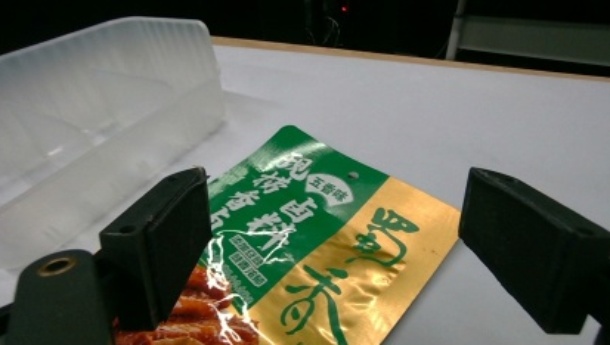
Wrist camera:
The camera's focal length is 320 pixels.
depth reading for the spot at (112, 193) = 24.2 cm
the spot at (217, 133) distance from lens = 31.5 cm
camera-to-spot at (117, 109) distance = 34.5 cm
the spot at (139, 36) distance from the spot at (573, 248) = 38.5 cm
viewer distance to the spot at (492, 193) = 8.5 cm
the spot at (350, 180) distance from viewpoint = 23.3 cm
depth at the spot at (139, 36) = 33.3 cm
